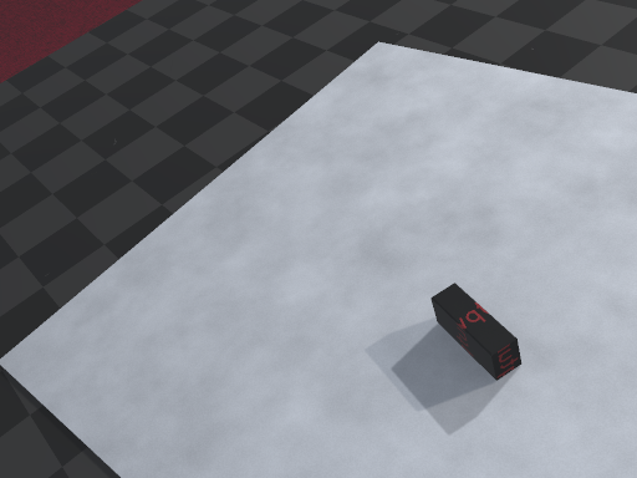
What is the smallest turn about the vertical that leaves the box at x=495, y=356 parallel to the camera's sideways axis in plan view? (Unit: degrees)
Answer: 61
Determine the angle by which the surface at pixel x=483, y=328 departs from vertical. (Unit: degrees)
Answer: 90
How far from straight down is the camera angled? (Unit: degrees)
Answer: 50
